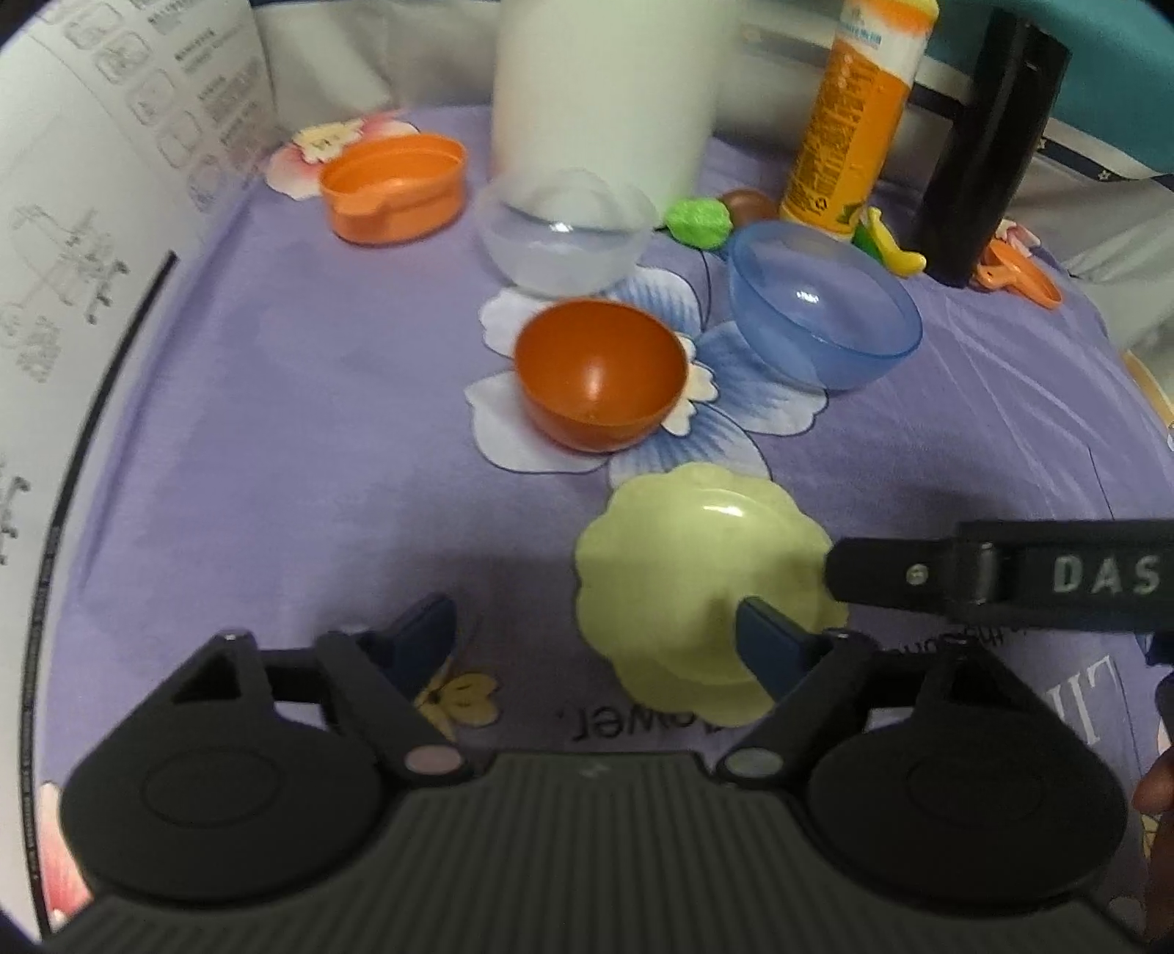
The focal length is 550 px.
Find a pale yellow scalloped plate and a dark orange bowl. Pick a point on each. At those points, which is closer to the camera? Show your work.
Pale yellow scalloped plate: at (696, 580), depth: about 18.5 cm
Dark orange bowl: at (599, 374), depth: about 22.1 cm
Compare the depths: 18.5 < 22.1
Closer: pale yellow scalloped plate
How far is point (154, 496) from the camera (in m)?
0.176
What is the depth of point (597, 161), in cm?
27.5
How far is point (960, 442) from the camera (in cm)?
24.8
